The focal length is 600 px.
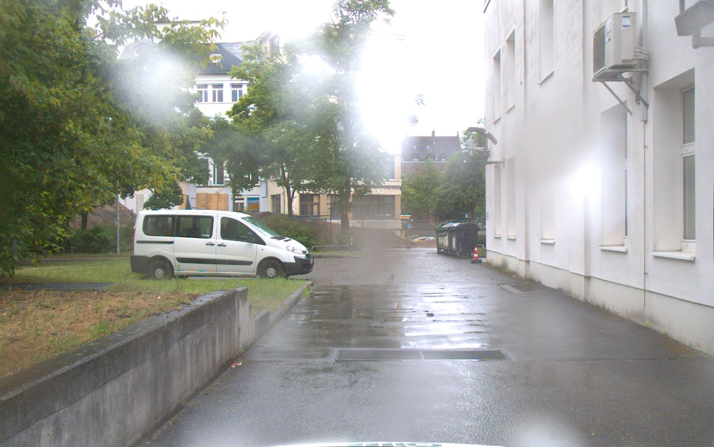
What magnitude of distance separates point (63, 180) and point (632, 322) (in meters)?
8.04

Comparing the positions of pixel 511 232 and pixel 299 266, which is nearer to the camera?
pixel 299 266

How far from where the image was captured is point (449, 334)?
8.75m

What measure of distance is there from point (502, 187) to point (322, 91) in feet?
53.9

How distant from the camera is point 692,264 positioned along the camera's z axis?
7661 mm

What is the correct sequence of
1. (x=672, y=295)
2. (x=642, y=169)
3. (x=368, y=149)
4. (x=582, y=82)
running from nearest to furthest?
(x=672, y=295) → (x=642, y=169) → (x=582, y=82) → (x=368, y=149)

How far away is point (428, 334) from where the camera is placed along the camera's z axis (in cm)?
876

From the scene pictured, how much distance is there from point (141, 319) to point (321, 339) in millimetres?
3947

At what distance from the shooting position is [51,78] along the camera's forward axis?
5.86m

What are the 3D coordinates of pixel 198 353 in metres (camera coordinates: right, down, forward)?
(-1.50, 1.16, 5.47)

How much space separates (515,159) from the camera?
18237 mm

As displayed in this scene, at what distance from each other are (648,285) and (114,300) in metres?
7.31

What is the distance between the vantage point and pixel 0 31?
14.1ft

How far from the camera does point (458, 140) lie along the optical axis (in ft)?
247

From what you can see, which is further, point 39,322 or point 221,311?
point 221,311

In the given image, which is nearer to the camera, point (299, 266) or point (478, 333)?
point (478, 333)

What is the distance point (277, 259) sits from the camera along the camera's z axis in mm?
15999

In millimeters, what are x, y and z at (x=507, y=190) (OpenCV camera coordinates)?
(4434, -850, 18454)

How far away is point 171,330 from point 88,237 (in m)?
27.8

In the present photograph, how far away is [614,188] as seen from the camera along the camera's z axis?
10.7 m

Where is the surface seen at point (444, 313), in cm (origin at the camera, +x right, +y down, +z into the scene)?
(147, 161, 1078)

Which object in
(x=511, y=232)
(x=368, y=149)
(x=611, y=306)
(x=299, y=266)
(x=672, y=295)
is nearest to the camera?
(x=672, y=295)

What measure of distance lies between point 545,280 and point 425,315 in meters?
5.08
